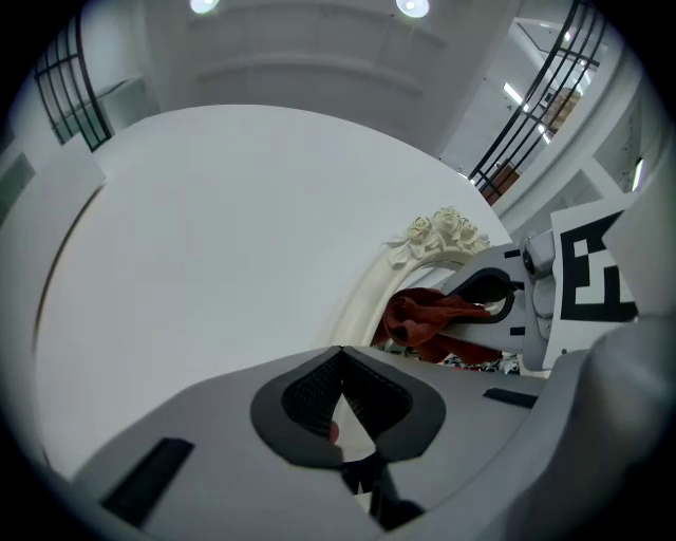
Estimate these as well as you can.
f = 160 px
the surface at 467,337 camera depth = 4.6 inches
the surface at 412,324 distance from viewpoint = 4.9 inches
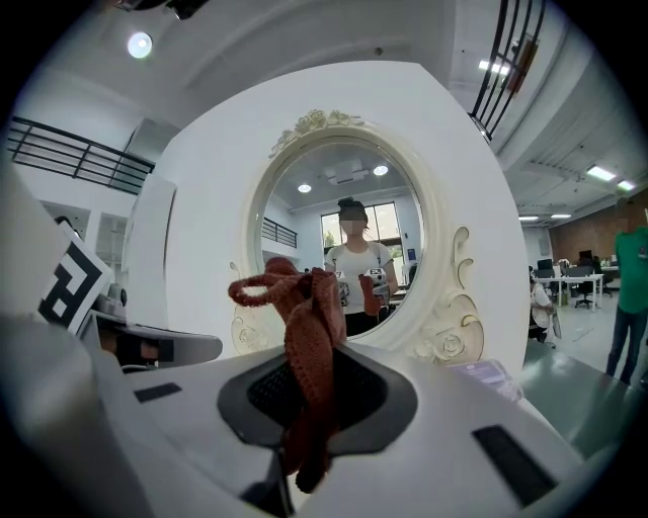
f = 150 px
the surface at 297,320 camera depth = 3.4 inches
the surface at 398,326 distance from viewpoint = 10.7 inches
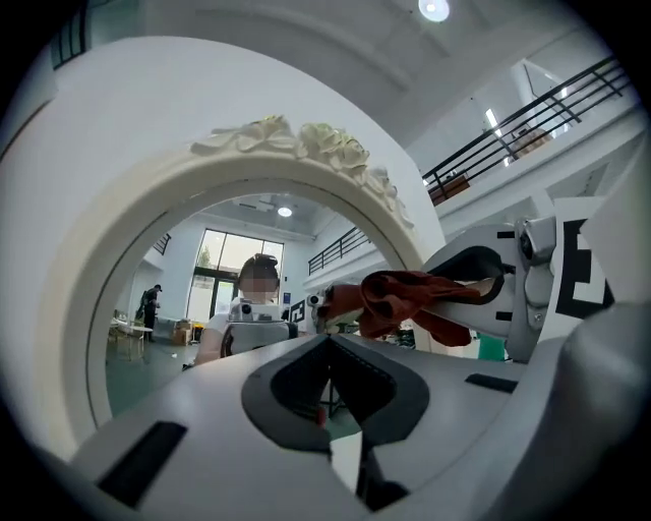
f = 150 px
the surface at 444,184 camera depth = 82.6 inches
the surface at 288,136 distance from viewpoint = 5.7 inches
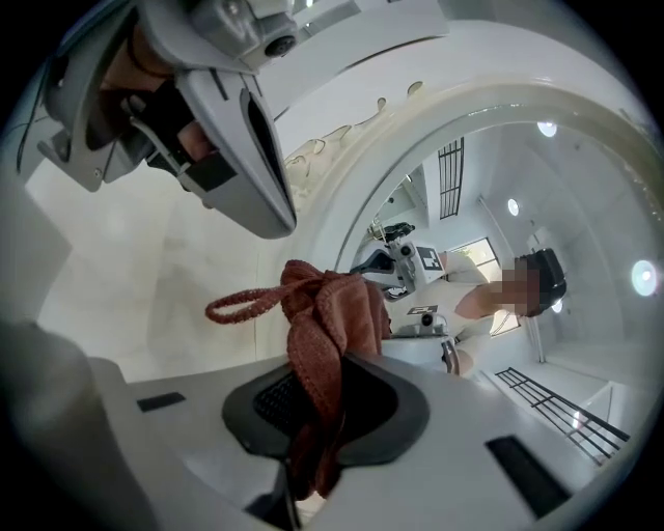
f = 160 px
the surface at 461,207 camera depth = 184.7 inches
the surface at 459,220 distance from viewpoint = 188.6 inches
